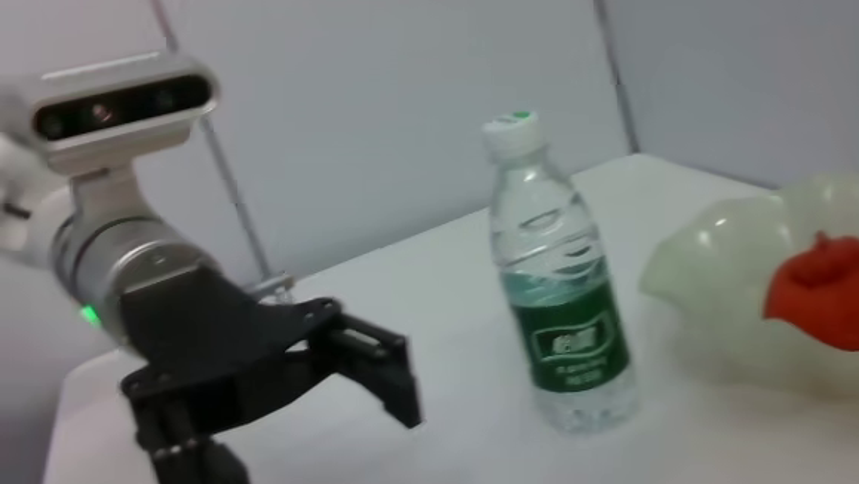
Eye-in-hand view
Measured end to end, the bottle is approximately 0.178 m.
For the bottle, the width is 0.056 m.
Seen from the camera, of the bottle and the fruit plate the further one is the fruit plate.
The fruit plate located at (714, 269) lies at a distance from the bottle located at (549, 256) of about 0.164 m.
